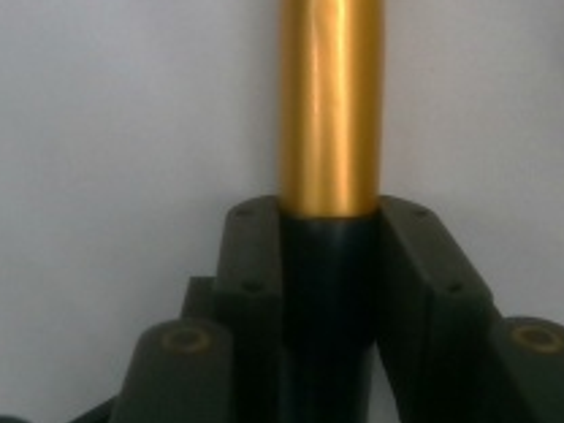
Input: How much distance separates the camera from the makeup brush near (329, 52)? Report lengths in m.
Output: About 0.078m from the camera.
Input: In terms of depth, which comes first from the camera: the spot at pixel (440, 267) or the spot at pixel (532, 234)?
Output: The spot at pixel (440, 267) is in front.
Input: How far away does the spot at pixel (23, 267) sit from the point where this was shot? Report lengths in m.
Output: Maybe 0.105m.
